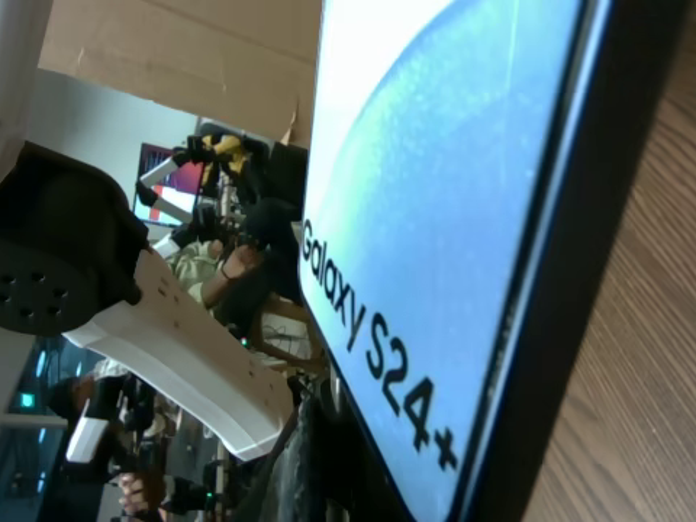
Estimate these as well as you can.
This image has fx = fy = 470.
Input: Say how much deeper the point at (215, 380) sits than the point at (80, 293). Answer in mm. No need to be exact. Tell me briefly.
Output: About 93 mm further away.
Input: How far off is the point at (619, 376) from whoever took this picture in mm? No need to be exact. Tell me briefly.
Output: Roughly 285 mm from the viewpoint.
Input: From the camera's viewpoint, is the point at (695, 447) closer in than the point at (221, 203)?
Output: Yes.
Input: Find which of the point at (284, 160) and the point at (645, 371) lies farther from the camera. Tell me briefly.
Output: The point at (284, 160).
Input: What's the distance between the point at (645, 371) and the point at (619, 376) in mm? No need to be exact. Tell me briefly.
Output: Roughly 17 mm in a straight line.
